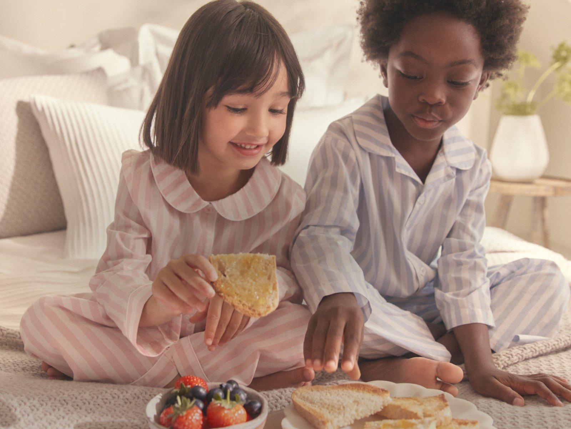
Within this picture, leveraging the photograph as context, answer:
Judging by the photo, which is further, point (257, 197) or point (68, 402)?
point (257, 197)

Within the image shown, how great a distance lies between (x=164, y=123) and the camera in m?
1.03

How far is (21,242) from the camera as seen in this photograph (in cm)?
149

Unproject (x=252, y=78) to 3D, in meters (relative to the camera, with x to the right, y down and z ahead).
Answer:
(-0.05, -0.22, 0.95)

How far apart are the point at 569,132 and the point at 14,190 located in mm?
2338

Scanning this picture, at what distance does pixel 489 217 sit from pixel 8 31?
2.32 m

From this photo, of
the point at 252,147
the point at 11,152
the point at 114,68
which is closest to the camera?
the point at 252,147

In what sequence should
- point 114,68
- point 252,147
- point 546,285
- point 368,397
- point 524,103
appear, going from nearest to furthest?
point 368,397 → point 252,147 → point 546,285 → point 114,68 → point 524,103

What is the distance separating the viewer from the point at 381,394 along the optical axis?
79cm

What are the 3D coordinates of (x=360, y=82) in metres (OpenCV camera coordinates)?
(0.31, -0.55, 2.42)

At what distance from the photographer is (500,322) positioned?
1185 mm

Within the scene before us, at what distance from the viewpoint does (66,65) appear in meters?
1.82

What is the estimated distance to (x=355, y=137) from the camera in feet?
4.01

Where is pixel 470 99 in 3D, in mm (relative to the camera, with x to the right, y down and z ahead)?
(356, -221, 1132)

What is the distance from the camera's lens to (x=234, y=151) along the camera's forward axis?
996mm

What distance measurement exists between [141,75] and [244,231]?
0.94 meters

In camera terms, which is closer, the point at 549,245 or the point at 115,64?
the point at 115,64

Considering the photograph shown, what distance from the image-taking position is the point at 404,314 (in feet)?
3.74

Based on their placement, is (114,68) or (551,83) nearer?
(114,68)

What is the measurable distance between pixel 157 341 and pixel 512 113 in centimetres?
197

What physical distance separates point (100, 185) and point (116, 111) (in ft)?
0.77

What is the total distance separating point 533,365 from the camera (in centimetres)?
106

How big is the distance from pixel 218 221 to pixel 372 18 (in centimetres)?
55
